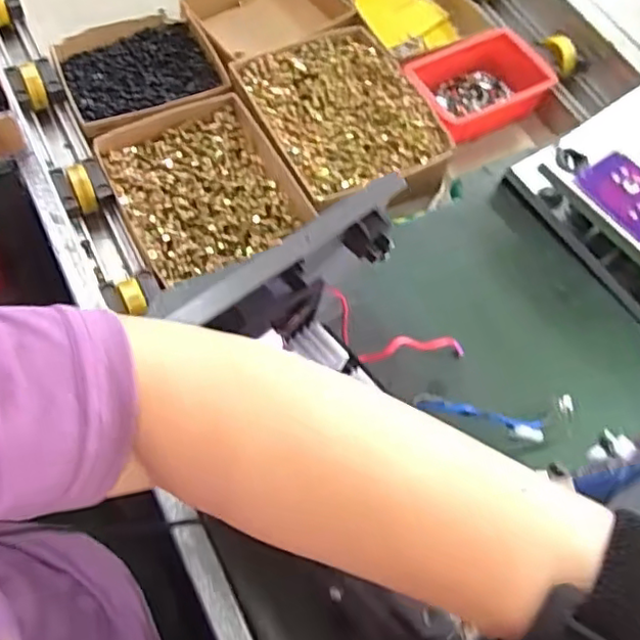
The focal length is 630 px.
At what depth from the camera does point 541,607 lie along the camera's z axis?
0.204 m

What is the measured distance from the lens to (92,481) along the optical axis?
228 millimetres

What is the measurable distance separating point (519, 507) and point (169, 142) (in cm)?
58.2

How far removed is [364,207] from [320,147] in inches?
11.74

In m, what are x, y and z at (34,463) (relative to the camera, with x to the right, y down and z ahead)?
(-0.100, 0.050, 0.206)

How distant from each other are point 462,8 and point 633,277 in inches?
17.53

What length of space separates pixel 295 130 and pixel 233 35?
250mm

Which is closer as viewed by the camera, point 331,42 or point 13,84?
point 13,84

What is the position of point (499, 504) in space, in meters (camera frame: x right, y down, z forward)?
(0.055, 0.059, 0.207)

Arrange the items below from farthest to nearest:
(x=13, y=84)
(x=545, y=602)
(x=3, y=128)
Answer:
(x=13, y=84) → (x=3, y=128) → (x=545, y=602)

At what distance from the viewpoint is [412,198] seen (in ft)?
2.328

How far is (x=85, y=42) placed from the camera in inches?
29.31

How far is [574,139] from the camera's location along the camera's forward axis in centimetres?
57.5

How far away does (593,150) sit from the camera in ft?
1.904

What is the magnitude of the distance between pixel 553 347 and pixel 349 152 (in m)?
0.286

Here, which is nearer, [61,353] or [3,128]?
[61,353]

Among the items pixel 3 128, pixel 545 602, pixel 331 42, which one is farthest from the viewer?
pixel 331 42

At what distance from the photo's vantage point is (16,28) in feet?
2.446

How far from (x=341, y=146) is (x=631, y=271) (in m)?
0.302

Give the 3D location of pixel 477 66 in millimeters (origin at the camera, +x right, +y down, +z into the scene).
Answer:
(178, -296, 804)

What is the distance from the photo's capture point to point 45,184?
1.858 feet

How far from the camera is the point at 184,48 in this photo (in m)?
0.763
